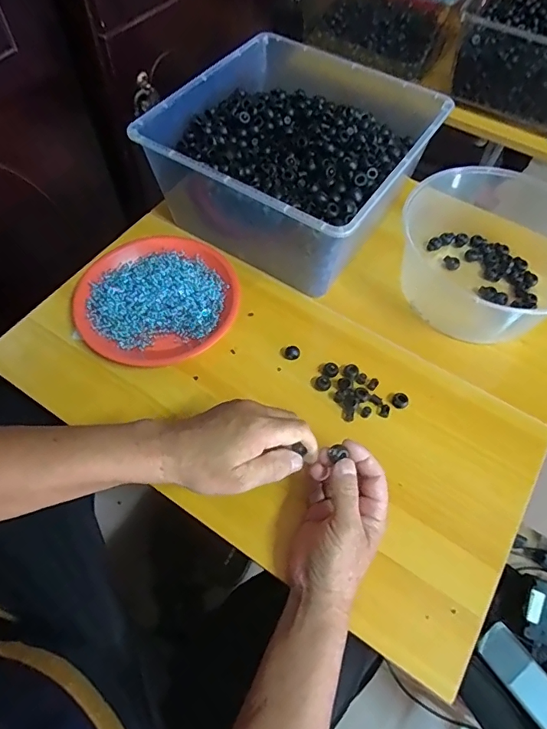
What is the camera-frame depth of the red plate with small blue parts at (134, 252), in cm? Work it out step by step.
Edges: (71, 300), (240, 299)
True size across the view: about 20.8 cm
Size in pixels = sqrt((240 - 71)^2 + (300 - 299)^2) = 169 px
Focal length: about 460 px
Depth = focal length * true size / size in pixels = 460 * 20.8 / 169 = 56.6 cm
